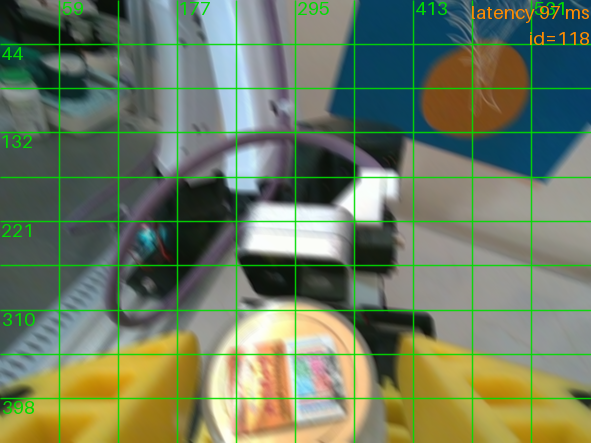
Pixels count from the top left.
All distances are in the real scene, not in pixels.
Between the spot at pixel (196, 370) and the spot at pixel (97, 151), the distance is 682 millimeters.
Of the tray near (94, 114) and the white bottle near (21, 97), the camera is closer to the white bottle.
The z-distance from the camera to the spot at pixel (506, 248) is 752 millimeters.
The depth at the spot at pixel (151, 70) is 720 millimeters.
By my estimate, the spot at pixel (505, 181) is 668 millimeters from the camera.
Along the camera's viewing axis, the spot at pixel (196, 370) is 91 millimeters out.
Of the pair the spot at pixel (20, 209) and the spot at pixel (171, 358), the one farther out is the spot at pixel (20, 209).
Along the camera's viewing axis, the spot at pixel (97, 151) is 661 millimeters out.
